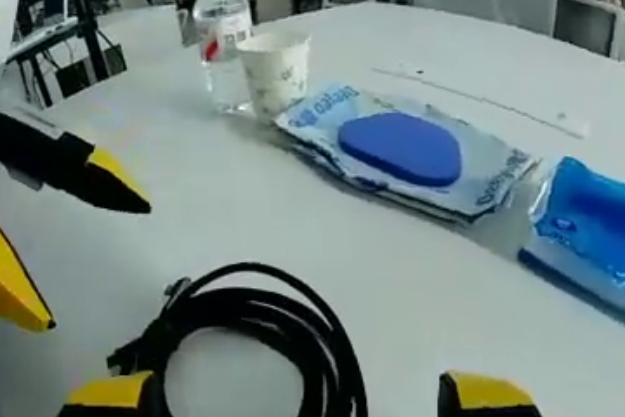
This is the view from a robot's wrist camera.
width of the paper cup located at (273, 56)? Roughly is fine. -> Probably around 2 inches.
What's the straight distance from the blue tissue pack located at (396, 148) over to the paper cup located at (273, 56)? Roughly is fine. -> Somewhere around 5 inches.
Let me know the depth of the blue tissue pack located at (396, 148). Roughly is fine. -> It's about 11 inches away.
